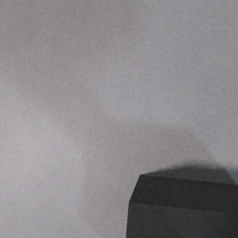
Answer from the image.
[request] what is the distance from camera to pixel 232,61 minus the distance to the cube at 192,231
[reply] Roughly 3.8 centimetres.
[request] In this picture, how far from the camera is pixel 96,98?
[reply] About 15.5 centimetres.
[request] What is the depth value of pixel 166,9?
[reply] 14.9 centimetres, roughly.
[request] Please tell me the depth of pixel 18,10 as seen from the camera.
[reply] It's 15.9 centimetres away.
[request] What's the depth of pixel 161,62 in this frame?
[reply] 15.0 centimetres from the camera.
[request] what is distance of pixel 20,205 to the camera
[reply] Around 16.2 centimetres.
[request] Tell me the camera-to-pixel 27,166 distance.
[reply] Close to 16.1 centimetres.
